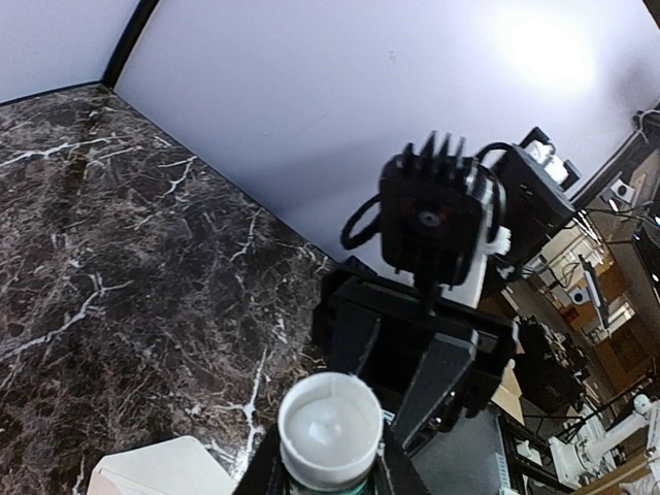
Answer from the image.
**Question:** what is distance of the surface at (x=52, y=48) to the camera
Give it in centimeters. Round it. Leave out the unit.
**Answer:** 44

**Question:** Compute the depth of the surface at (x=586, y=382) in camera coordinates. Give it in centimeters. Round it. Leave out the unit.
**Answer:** 357

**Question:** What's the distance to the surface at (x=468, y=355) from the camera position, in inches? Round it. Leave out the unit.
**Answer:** 5

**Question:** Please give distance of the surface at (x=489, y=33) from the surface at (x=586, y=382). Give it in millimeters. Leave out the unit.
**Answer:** 4927

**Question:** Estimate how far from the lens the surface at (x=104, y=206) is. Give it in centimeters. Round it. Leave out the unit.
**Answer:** 43

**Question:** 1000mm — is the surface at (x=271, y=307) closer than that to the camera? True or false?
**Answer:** true

